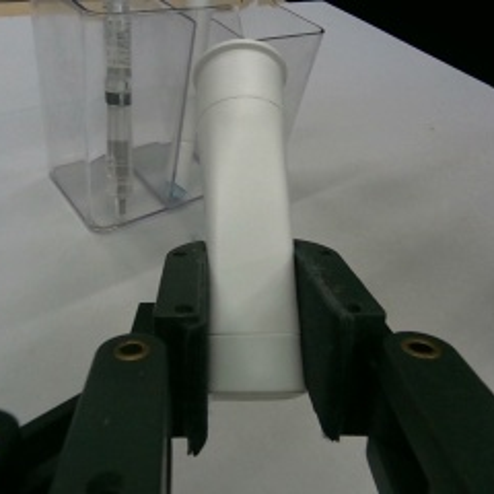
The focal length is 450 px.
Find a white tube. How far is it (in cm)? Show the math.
Location: (245, 206)
Opposite edges: (207, 220), (289, 216)
Size in the image = √((289 - 207)² + (220 - 216)²) = 82 px
Physical size ≈ 1.7 cm
Distance = focal length · physical size / size in the image = 450 · 1.7 / 82 = 9.3 cm
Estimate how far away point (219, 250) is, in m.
0.089
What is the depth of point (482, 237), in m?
0.271
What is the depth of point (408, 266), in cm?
24.0
